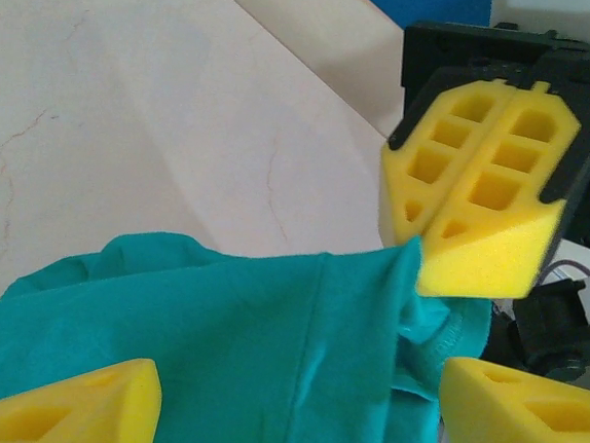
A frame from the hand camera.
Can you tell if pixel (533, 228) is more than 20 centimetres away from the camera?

no

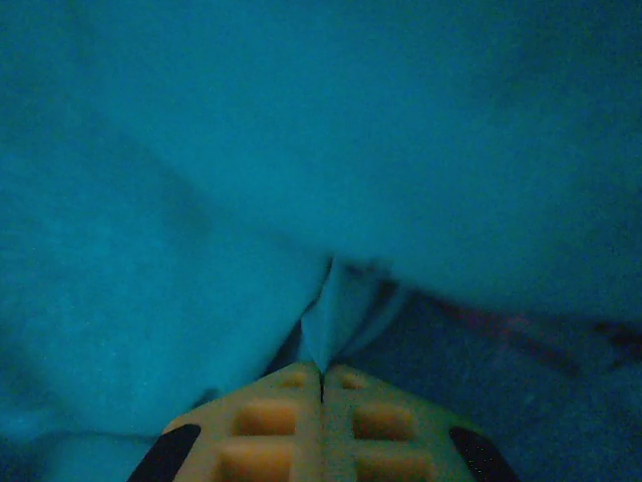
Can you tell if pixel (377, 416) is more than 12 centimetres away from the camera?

no

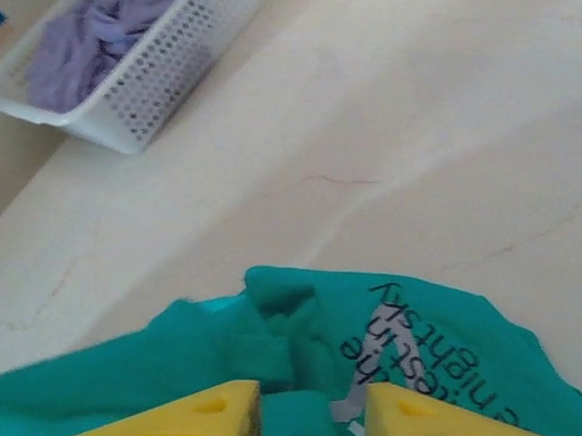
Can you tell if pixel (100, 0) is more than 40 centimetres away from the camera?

yes

